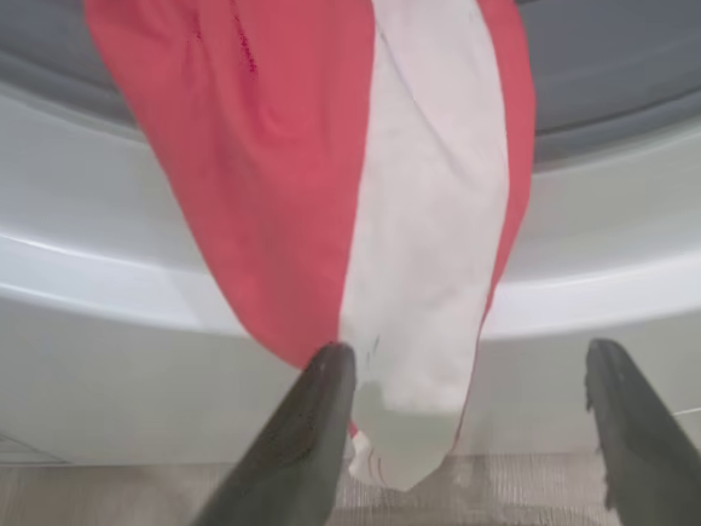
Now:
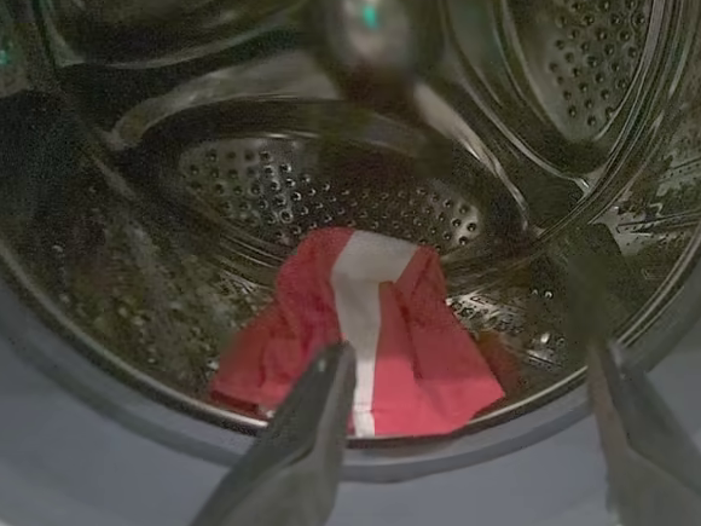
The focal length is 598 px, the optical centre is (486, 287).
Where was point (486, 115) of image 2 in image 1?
out of view
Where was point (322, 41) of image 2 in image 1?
out of view
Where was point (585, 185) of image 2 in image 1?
out of view
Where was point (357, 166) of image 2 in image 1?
out of view
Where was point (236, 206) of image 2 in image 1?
out of view
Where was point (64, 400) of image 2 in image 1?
out of view
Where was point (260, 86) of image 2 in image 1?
out of view
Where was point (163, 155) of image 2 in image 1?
out of view
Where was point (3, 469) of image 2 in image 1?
out of view
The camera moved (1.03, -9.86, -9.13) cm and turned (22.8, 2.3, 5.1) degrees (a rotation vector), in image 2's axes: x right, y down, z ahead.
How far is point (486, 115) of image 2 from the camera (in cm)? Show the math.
Match in image 1: out of view, so can't triangulate
Depth by eye ≈ 51.7 cm
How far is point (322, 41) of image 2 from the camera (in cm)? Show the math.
Match in image 1: out of view, so can't triangulate
Depth by eye ≈ 46.1 cm
